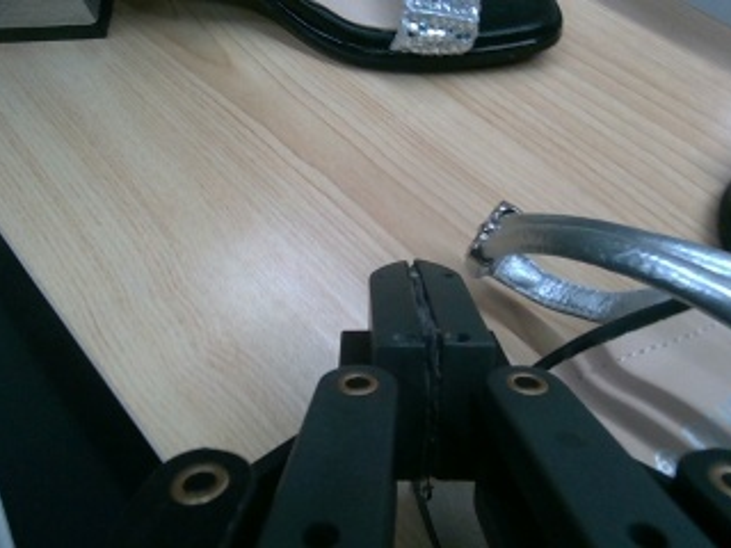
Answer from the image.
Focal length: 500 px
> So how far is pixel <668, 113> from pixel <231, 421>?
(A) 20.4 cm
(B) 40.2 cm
A
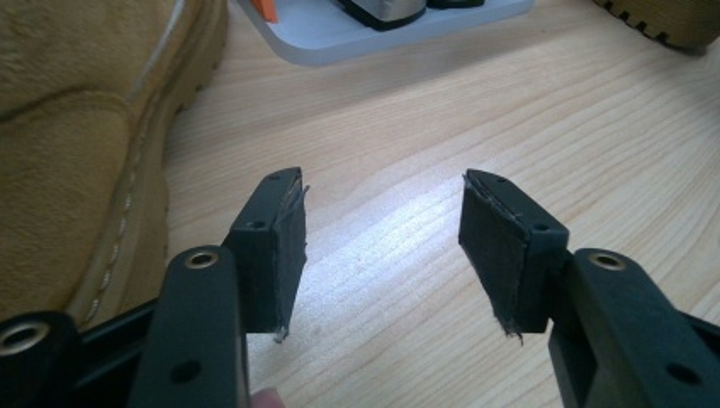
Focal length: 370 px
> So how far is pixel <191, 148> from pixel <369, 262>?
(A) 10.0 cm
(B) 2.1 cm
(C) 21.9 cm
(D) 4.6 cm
A
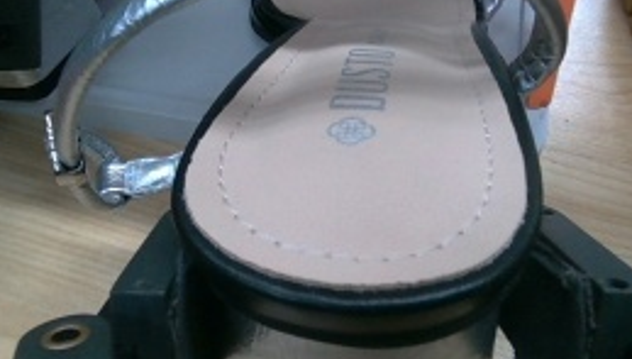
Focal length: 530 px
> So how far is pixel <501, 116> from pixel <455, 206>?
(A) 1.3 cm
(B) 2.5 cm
B
